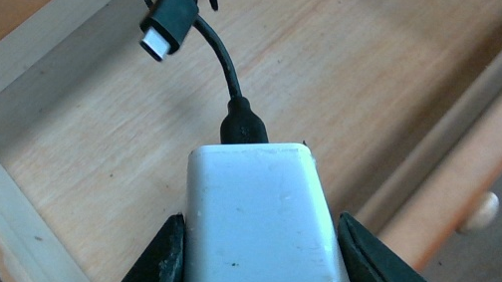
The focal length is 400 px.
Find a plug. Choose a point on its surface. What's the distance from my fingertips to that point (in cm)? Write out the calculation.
Where the fingertips would meet: pixel (251, 239), depth ≈ 10.2 cm
Plug: pixel (267, 276), depth ≈ 8.0 cm
Forward = object depth − fingertip depth = 8.0 − 10.2 = -2.2 cm
Right of the fingertips ≈ 0.1 cm
Down from the fingertips ≈ 0.3 cm
Total distance = √(forward² + right² + down²) = √((-2.2)² + 0.1² + 0.3²) = 2.2 cm
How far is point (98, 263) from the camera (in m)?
0.246
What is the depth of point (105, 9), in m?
0.336
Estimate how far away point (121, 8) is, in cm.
33.5
